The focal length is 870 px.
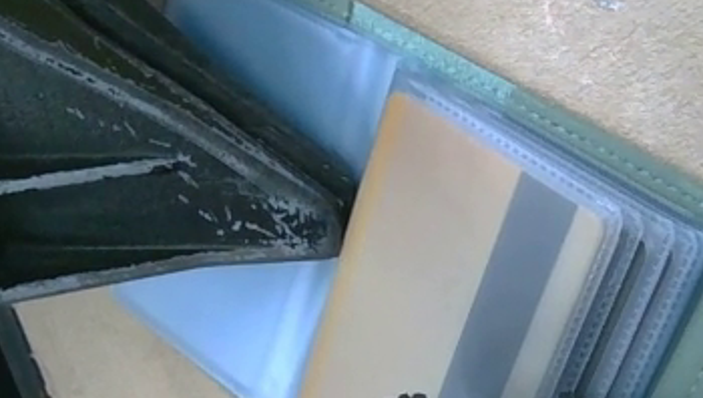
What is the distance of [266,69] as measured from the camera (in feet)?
0.657

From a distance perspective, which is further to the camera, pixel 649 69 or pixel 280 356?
pixel 280 356

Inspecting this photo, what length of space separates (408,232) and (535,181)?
1.24 inches

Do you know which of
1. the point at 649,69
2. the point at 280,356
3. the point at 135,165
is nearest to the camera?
the point at 649,69

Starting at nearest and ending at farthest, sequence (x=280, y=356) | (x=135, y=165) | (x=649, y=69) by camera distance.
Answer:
1. (x=649, y=69)
2. (x=135, y=165)
3. (x=280, y=356)

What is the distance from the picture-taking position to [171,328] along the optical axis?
0.234 m

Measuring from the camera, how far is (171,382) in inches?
10.21

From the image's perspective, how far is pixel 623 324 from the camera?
0.465 feet

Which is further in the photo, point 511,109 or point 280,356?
point 280,356

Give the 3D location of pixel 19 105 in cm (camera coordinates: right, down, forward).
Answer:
(-6.1, -1.7, 17.7)

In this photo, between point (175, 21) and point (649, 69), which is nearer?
point (649, 69)

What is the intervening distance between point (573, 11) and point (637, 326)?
5.8 cm

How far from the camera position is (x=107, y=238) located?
0.622ft

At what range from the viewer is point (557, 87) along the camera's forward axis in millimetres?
158

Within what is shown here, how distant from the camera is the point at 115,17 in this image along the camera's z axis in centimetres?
17.9

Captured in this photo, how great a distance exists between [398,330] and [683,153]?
66 millimetres

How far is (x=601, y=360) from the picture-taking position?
14.5 centimetres

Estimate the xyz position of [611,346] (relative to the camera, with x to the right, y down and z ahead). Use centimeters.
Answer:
(4.4, 2.5, 14.4)

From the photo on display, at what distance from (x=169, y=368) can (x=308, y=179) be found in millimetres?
104

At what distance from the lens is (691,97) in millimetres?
140

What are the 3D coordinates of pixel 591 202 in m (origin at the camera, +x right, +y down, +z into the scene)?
(0.040, 0.000, 0.141)

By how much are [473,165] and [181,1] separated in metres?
0.093
